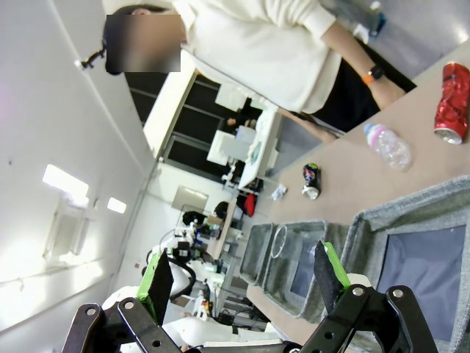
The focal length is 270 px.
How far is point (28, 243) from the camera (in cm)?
198.0
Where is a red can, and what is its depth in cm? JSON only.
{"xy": [451, 124], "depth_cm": 29.4}
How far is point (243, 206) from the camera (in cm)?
551.6
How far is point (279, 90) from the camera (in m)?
0.755
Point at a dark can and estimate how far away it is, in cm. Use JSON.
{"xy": [311, 172], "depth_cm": 81.6}
